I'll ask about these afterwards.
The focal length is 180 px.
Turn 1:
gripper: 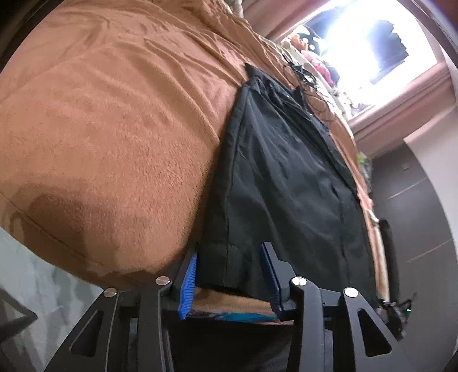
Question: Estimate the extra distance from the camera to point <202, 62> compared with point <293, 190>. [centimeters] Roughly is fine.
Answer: 4cm

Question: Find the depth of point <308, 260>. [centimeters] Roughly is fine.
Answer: 16cm

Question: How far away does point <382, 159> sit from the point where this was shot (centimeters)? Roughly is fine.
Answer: 159cm

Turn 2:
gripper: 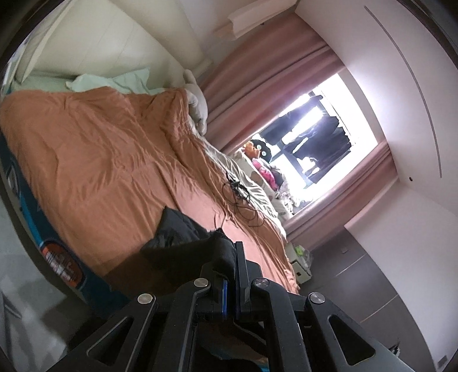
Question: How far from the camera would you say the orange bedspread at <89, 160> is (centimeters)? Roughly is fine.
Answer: 40cm

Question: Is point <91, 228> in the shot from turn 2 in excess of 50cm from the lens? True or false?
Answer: false

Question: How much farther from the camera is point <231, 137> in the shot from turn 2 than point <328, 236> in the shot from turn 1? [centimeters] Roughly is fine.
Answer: 165cm

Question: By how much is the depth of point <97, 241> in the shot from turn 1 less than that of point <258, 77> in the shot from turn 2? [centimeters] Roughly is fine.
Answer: 155cm

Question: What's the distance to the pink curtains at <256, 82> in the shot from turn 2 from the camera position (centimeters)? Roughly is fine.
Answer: 164cm

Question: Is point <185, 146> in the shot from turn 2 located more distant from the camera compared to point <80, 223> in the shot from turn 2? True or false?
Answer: true

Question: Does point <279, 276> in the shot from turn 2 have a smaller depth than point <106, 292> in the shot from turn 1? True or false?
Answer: false

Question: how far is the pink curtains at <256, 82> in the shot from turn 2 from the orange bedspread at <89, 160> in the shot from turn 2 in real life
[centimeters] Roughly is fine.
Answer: 172cm

